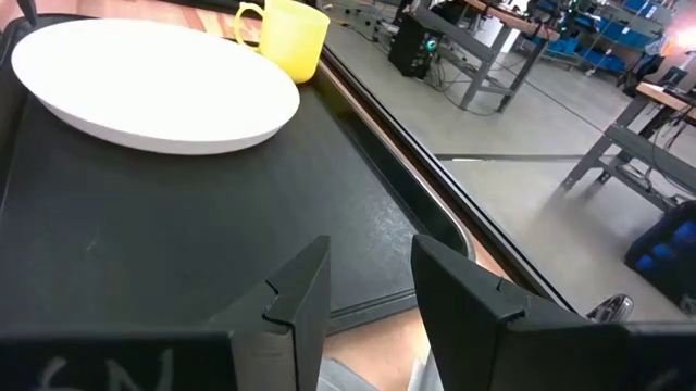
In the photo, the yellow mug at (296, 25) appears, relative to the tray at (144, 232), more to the right.
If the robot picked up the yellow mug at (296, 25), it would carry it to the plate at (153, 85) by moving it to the left in the frame.
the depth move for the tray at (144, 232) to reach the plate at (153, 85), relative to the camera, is farther
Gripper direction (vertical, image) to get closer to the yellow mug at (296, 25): up.
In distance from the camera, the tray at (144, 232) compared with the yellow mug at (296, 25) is closer.
